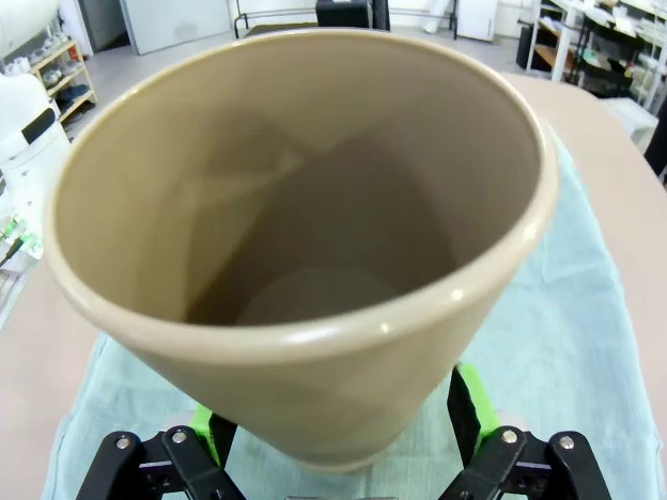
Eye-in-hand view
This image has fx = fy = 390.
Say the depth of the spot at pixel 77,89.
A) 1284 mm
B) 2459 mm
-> B)
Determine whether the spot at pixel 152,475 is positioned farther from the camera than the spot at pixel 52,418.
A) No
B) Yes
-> A)
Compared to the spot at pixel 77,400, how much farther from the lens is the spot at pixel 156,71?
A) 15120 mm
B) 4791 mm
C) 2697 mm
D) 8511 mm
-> C)
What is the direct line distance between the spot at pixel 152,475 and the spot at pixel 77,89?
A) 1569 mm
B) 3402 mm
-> B)
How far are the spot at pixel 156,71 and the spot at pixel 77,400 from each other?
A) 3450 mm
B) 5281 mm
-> A)
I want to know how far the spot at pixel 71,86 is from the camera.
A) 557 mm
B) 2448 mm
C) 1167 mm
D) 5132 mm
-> B)
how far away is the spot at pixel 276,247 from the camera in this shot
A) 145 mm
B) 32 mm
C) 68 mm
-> A)
